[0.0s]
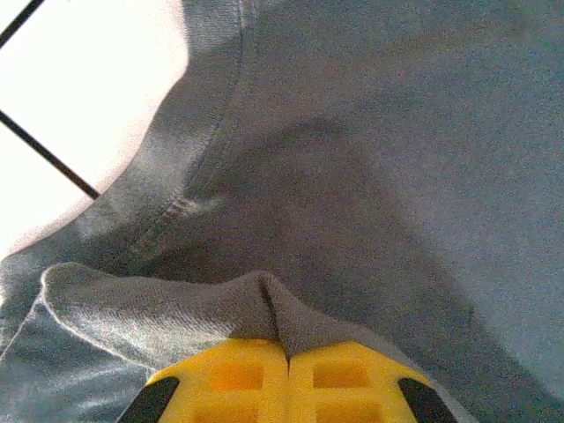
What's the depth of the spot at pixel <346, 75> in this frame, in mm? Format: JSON {"answer_mm": 157}
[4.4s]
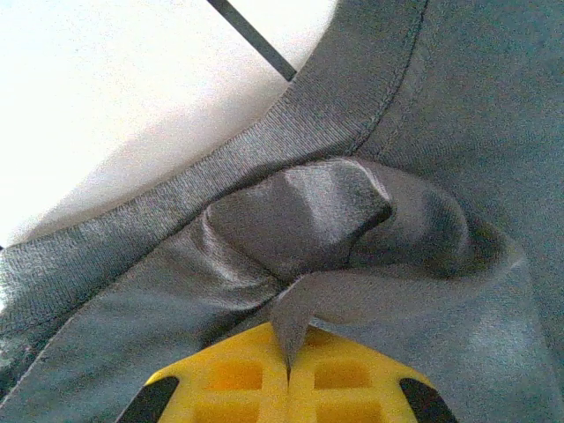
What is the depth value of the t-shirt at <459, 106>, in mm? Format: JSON {"answer_mm": 108}
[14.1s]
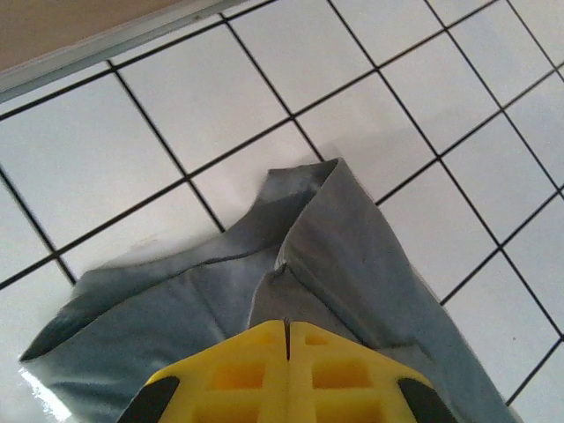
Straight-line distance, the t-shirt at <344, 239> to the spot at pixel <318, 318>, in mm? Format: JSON {"answer_mm": 61}
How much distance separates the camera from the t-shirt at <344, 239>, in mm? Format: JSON {"answer_mm": 264}
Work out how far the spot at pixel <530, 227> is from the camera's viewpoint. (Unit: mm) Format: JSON {"answer_mm": 329}
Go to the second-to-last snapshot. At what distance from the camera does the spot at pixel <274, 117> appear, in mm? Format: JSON {"answer_mm": 103}
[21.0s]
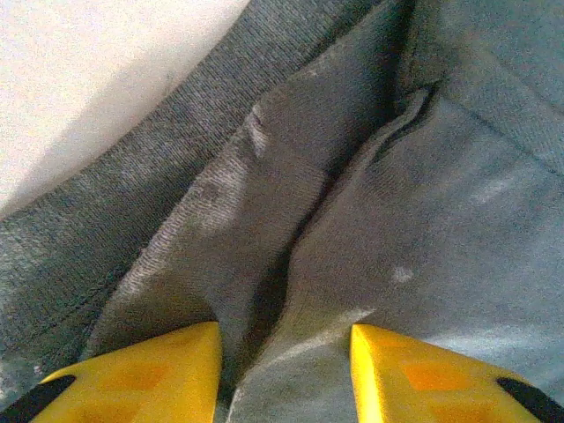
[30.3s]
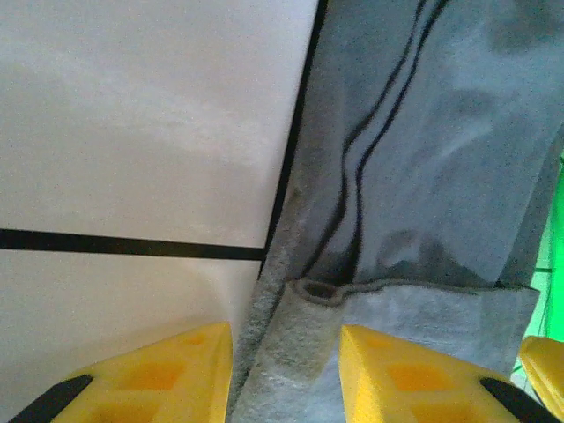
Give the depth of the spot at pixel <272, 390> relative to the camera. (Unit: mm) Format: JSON {"answer_mm": 105}
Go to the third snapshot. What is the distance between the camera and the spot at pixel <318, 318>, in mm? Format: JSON {"answer_mm": 247}
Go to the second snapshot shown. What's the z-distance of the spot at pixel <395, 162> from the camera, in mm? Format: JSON {"answer_mm": 108}
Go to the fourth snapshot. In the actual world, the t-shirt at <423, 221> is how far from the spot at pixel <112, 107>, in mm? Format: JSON {"answer_mm": 77}
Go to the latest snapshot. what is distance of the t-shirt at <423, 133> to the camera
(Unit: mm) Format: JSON {"answer_mm": 137}
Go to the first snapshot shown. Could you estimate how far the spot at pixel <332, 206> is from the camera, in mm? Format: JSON {"answer_mm": 157}
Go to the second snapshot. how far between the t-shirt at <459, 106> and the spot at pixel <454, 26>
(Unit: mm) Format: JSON {"answer_mm": 24}
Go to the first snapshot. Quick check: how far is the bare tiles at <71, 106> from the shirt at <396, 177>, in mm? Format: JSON {"answer_mm": 150}
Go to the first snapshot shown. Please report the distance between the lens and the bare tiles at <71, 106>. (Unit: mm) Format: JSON {"answer_mm": 154}
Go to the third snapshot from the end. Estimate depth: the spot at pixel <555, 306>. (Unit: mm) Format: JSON {"answer_mm": 319}
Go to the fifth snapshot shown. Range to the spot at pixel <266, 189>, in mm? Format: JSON {"answer_mm": 102}
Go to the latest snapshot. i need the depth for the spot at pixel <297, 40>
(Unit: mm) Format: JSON {"answer_mm": 99}
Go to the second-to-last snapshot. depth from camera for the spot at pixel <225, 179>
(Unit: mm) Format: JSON {"answer_mm": 74}
